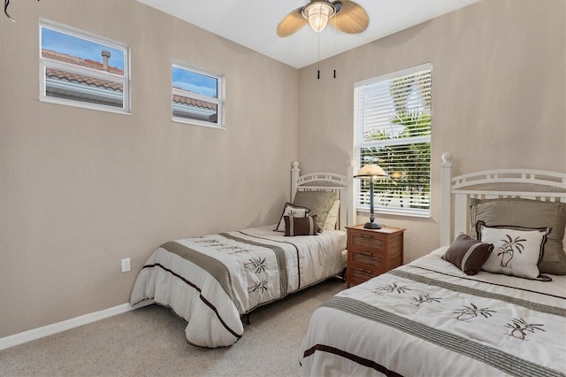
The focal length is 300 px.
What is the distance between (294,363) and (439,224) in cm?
200

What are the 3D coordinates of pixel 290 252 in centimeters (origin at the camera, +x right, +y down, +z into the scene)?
(7, 61, 284)

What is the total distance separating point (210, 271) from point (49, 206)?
1.40 m

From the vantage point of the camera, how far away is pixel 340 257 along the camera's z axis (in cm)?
344

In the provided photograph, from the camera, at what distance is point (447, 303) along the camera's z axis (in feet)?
5.07

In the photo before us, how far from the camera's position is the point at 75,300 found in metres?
2.54

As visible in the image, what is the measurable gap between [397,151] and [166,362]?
2995 mm

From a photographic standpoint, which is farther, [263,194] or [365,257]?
[263,194]

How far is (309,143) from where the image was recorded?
4.35 m

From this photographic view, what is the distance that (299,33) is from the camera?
3389mm

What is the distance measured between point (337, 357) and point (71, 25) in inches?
124

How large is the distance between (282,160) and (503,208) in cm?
269

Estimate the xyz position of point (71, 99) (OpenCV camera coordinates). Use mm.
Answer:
(-1798, -754, 2545)

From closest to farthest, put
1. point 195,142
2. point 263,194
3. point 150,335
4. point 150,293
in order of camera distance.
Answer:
point 150,335 → point 150,293 → point 195,142 → point 263,194

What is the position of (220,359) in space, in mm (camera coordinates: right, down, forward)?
(-426, 1168, 2047)

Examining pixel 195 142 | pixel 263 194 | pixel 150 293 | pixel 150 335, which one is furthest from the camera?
pixel 263 194

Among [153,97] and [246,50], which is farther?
[246,50]

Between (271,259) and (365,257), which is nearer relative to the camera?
(271,259)

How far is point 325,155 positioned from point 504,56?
212cm

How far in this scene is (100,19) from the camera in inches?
104

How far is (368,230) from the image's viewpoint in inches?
122

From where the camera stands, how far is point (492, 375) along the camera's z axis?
101 centimetres

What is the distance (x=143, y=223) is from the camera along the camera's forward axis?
9.59 ft
